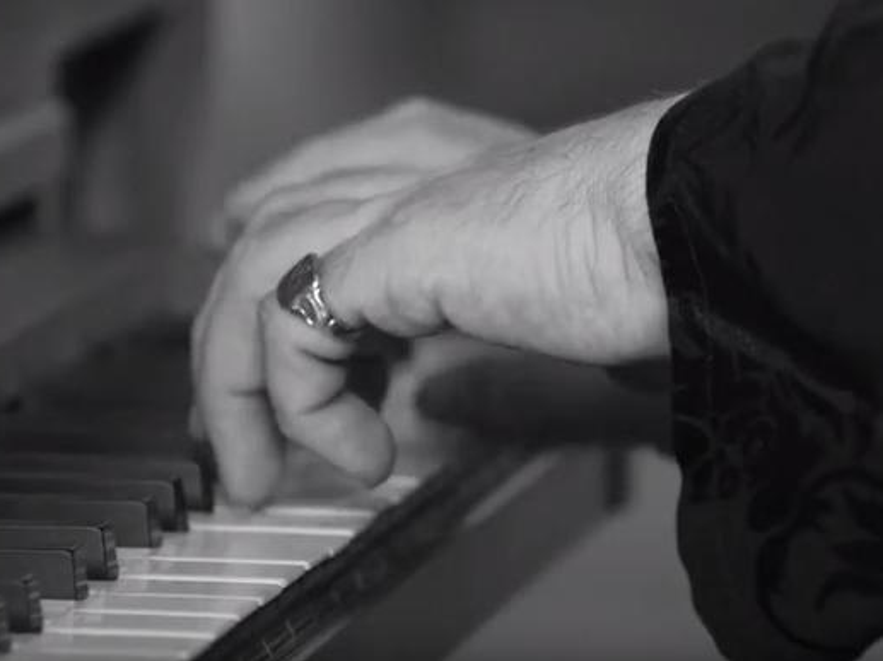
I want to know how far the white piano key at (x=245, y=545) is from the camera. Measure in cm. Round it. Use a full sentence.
From the viewpoint of this photo, the white piano key at (x=245, y=545) is 84 centimeters away.
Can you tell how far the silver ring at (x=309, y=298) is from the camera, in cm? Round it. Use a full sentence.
Seen from the camera, the silver ring at (x=309, y=298) lies at a depth of 83 centimeters.
